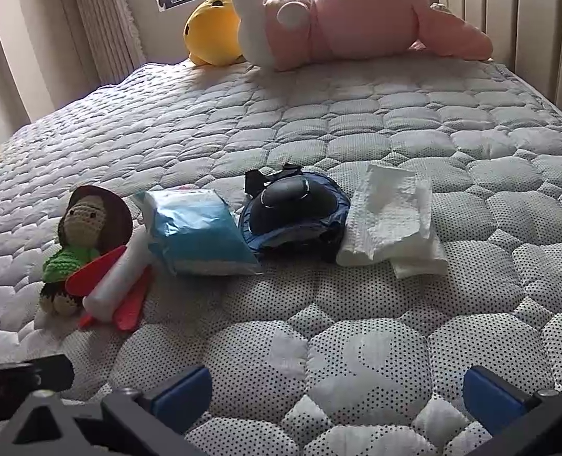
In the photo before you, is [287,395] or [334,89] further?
[334,89]

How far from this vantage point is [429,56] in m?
0.71

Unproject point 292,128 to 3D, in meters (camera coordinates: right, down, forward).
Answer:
(0.013, -0.133, 0.511)

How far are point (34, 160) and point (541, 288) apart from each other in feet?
3.49

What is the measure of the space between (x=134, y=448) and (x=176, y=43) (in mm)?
2428

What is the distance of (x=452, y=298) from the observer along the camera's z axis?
225mm

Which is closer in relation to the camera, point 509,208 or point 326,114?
point 509,208

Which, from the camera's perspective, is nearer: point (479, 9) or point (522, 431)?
point (522, 431)

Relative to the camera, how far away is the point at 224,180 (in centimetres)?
43.6

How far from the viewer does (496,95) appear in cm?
48.8

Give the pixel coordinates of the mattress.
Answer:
(492,217)

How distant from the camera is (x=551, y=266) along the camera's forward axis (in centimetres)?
22.4

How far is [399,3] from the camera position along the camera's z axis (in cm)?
63.6

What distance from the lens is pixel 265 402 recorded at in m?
0.20

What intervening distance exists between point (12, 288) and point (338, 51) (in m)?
0.70

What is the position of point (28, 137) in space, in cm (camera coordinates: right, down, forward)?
(-96.2, -36.5, 122.4)

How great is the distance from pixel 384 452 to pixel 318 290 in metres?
0.12

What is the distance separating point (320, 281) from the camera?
0.875ft
